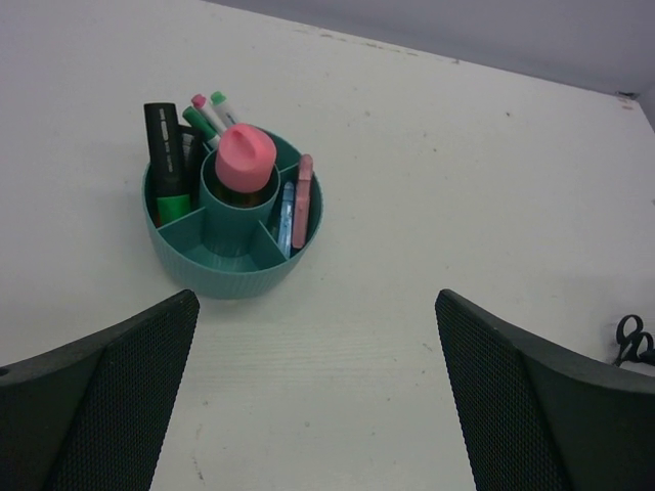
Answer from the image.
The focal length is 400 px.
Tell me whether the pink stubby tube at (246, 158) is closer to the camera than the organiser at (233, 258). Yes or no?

yes

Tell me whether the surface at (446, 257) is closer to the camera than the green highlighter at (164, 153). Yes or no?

no

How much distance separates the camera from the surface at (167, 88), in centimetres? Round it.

~47 cm

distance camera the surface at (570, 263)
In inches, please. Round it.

~22 in

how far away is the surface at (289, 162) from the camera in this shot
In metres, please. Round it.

~0.38 m

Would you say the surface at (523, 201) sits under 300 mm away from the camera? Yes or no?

no

